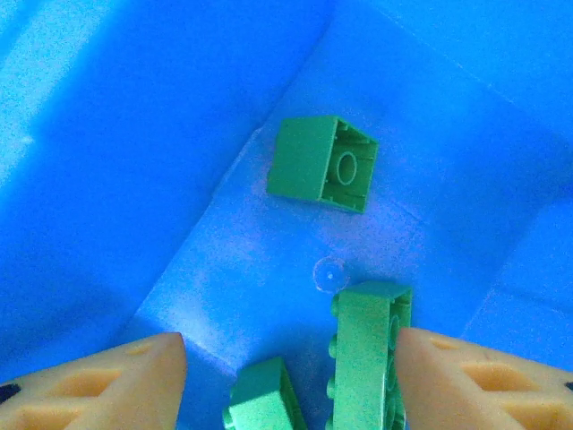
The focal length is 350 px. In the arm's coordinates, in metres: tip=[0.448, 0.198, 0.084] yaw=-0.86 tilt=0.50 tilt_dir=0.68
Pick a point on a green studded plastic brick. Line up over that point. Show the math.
Green studded plastic brick: at (263, 400)
Spot straight below the gripper: (289, 307)
Error right in the picture: about -0.009 m
Error up in the picture: about -0.026 m
Picture right, in the arm's axes = (cos(yaw), sin(yaw)) = (cos(-0.86), sin(-0.86)) = (0.652, -0.758)
Picture up, in the arm's axes = (-sin(yaw), cos(yaw)) = (0.758, 0.652)
Move = error right * picture right + error up * picture up = -0.009 * (0.652, -0.758) + (-0.026) * (0.758, 0.652) = (-0.026, -0.010) m
Goal = tip + move = (0.448, 0.198) + (-0.026, -0.010) = (0.422, 0.188) m
Length of the move = sqrt((-0.026)^2 + (-0.010)^2) = 0.028 m
Lined up before moving (within 0.02 m)? 0.028 >= 0.02, so no
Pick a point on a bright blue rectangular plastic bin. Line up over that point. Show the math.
Bright blue rectangular plastic bin: at (458, 196)
Spot straight below the gripper: (289, 307)
Error right in the picture: about 0.075 m
Error up in the picture: about 0.045 m
Picture right, in the arm's axes = (cos(yaw), sin(yaw)) = (cos(-0.86), sin(-0.86)) = (0.652, -0.758)
Picture up, in the arm's axes = (-sin(yaw), cos(yaw)) = (0.758, 0.652)
Move = error right * picture right + error up * picture up = 0.075 * (0.652, -0.758) + 0.045 * (0.758, 0.652) = (0.083, -0.028) m
Goal = tip + move = (0.448, 0.198) + (0.083, -0.028) = (0.531, 0.170) m
Length of the move = sqrt(0.083^2 + (-0.028)^2) = 0.088 m
Lined up before moving (within 0.02 m)? 0.088 >= 0.02, so no
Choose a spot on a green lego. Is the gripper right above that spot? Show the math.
Green lego: at (356, 376)
Spot straight below the gripper: (289, 307)
Error right in the picture: about 0.023 m
Error up in the picture: about -0.018 m
Picture right, in the arm's axes = (cos(yaw), sin(yaw)) = (cos(-0.86), sin(-0.86)) = (0.652, -0.758)
Picture up, in the arm's axes = (-sin(yaw), cos(yaw)) = (0.758, 0.652)
Move = error right * picture right + error up * picture up = 0.023 * (0.652, -0.758) + (-0.018) * (0.758, 0.652) = (0.001, -0.029) m
Goal = tip + move = (0.448, 0.198) + (0.001, -0.029) = (0.449, 0.169) m
Length of the move = sqrt(0.001^2 + (-0.029)^2) = 0.029 m
Lined up (within 0.02 m)? 0.029 >= 0.02, so no
